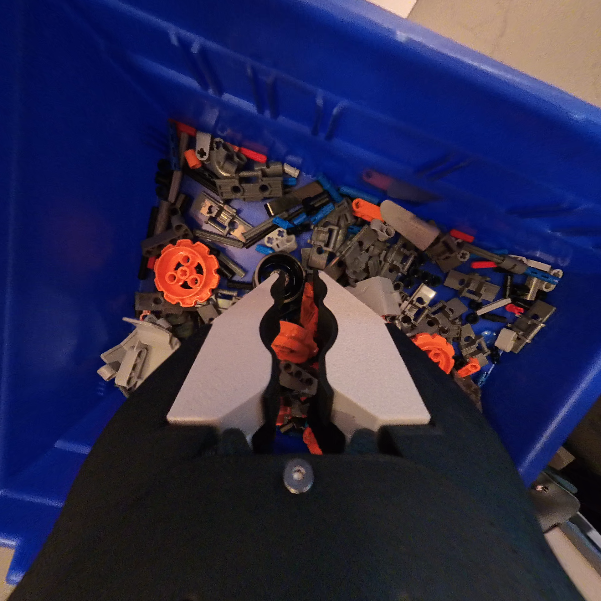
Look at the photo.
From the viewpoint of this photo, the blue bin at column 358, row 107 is 3.2 in away.
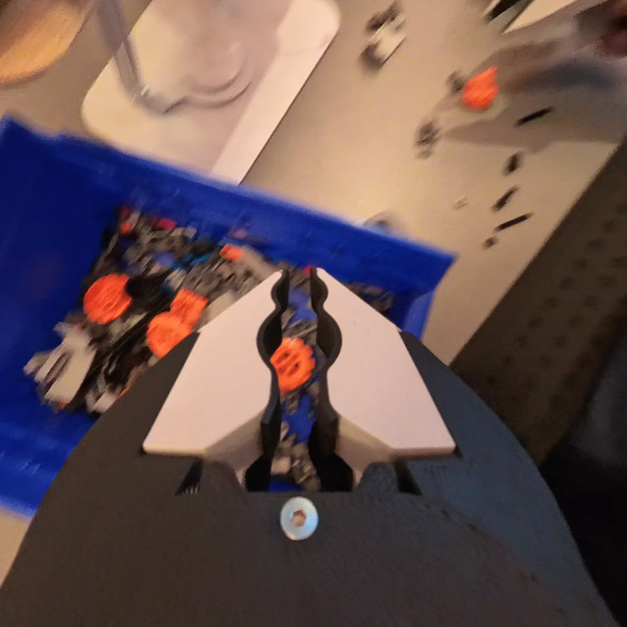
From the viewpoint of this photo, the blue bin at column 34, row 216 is 8.0 in away.
